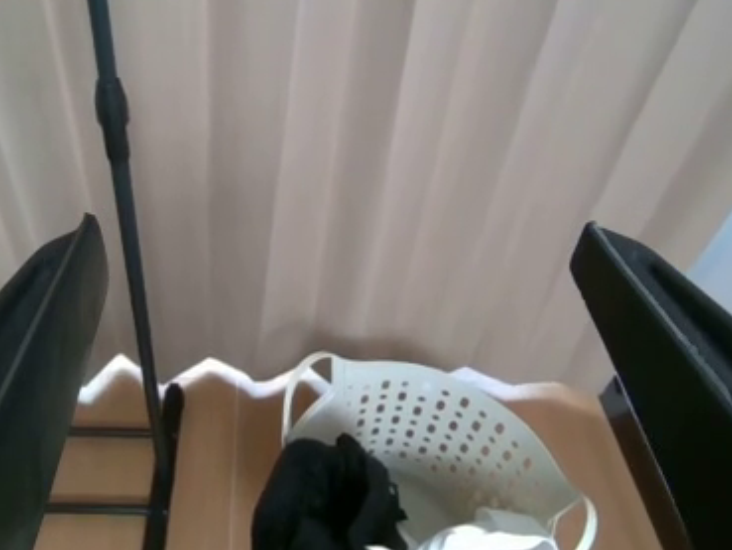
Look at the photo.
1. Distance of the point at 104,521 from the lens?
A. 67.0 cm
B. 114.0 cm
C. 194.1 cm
B. 114.0 cm
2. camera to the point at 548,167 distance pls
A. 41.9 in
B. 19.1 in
A. 41.9 in
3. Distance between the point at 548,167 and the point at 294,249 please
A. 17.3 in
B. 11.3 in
A. 17.3 in
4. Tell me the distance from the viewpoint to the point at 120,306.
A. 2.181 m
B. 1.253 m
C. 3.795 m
B. 1.253 m
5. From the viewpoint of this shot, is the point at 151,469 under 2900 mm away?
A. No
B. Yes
B. Yes
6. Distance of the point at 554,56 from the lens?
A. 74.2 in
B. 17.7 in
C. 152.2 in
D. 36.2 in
D. 36.2 in
